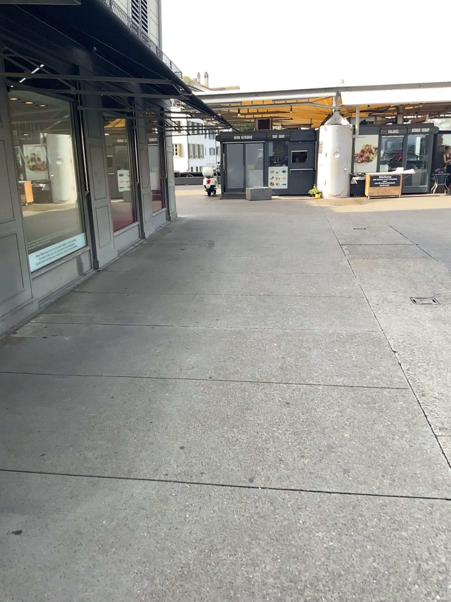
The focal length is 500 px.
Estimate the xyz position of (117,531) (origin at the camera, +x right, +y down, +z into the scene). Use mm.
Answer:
(-436, 963, 2037)

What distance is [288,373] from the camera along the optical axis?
351 cm

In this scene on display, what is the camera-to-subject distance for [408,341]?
161 inches

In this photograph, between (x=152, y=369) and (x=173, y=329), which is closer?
(x=152, y=369)

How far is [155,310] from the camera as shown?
4988 mm

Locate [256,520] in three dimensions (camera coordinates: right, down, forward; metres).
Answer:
(0.13, 0.94, 2.09)

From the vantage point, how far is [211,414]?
9.76ft

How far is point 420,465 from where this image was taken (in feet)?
7.98

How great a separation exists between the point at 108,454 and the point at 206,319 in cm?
222

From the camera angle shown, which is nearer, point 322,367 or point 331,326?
point 322,367

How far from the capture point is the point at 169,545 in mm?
1958

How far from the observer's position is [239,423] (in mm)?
2865

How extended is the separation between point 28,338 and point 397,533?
3.37 meters

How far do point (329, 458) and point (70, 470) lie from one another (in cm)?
128

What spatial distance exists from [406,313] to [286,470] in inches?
113

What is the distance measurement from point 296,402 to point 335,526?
110 cm

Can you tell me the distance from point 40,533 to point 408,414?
6.70 feet

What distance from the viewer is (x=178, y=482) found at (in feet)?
7.70

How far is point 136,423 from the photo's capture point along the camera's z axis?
2.87 meters

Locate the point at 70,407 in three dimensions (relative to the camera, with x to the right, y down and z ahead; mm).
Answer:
(-946, 690, 3076)
